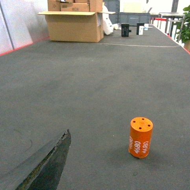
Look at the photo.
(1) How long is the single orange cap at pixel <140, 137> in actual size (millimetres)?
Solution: approximately 88 millimetres
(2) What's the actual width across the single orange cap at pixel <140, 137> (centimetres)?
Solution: approximately 4.3 centimetres
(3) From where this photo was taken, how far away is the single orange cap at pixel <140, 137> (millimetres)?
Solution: approximately 308 millimetres
